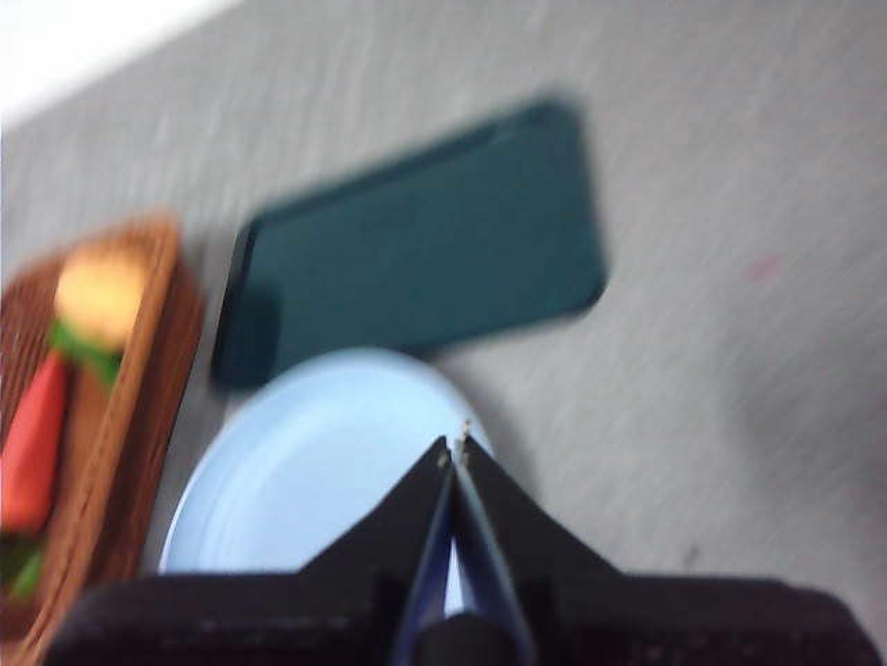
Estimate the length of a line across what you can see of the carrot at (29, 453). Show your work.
Real span ≈ 13.0 cm
Edges: (19, 531), (43, 361)
Apparent span = sqrt((43 - 19)^2 + (531 - 361)^2) = 172 px
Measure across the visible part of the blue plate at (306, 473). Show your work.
Real span ≈ 17.6 cm
Edges: (165, 544), (448, 380)
Apparent span = sqrt((448 - 165)^2 + (544 - 380)^2) = 327 px
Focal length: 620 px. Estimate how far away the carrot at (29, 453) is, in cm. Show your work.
Distance = focal length * real span / apparent span = 620 * 13.0 / 172 = 46.9 cm
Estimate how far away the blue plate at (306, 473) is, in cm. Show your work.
Distance = focal length * real span / apparent span = 620 * 17.6 / 327 = 33.4 cm
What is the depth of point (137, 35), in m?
0.768
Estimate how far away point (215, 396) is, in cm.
41.7
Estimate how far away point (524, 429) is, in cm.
30.4
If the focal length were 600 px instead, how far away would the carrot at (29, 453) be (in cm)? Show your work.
Distance = focal length * real span / apparent span = 600 * 13.0 / 172 = 45.3 cm
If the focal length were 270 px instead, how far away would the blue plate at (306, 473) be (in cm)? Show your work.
Distance = focal length * real span / apparent span = 270 * 17.6 / 327 = 14.5 cm
